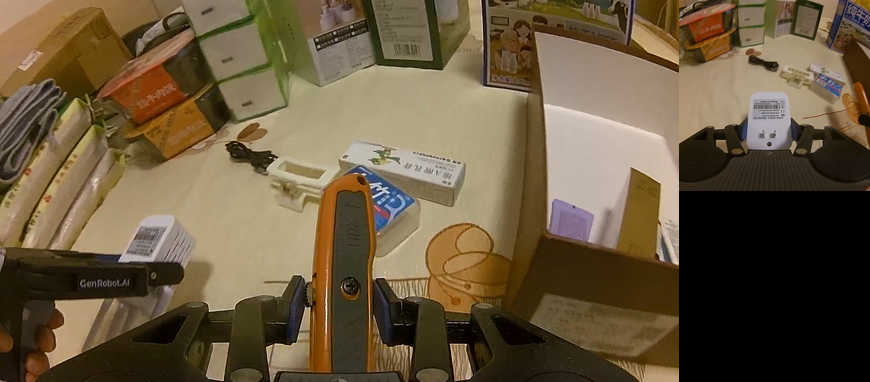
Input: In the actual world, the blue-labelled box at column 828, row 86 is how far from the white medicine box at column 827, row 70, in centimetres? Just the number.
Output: 7.6
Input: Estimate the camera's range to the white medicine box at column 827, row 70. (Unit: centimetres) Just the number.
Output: 30.7
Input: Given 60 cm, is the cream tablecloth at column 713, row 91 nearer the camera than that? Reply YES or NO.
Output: YES.
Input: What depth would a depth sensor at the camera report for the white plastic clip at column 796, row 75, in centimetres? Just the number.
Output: 27.3
